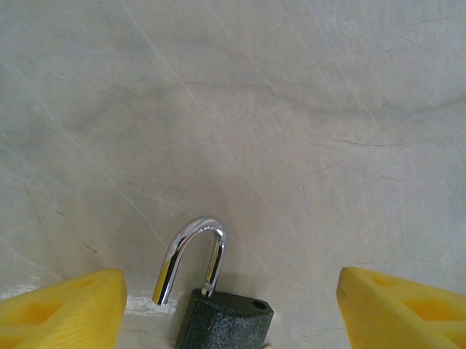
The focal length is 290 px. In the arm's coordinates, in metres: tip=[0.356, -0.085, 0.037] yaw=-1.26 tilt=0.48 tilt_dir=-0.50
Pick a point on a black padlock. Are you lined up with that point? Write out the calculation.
Black padlock: pixel (221, 320)
Spot straight below the gripper: (215, 262)
Gap right in the picture ≈ -0.001 m
Gap up in the picture ≈ -0.016 m
Picture right, in the arm's axes = (cos(yaw), sin(yaw)) = (cos(-1.26), sin(-1.26)) = (0.306, -0.952)
Picture up, in the arm's axes = (-sin(yaw), cos(yaw)) = (0.952, 0.306)
Move = gap right × picture right + gap up × picture up = -0.001 × (0.306, -0.952) + (-0.016) × (0.952, 0.306) = (-0.016, -0.004) m
Target = tip + move = (0.356, -0.085) + (-0.016, -0.004) = (0.340, -0.089) m
Distance to move = √((-0.016)² + (-0.004)²) = 0.016 m
Lined up (within 0.02 m)? 0.016 < 0.02, so yes
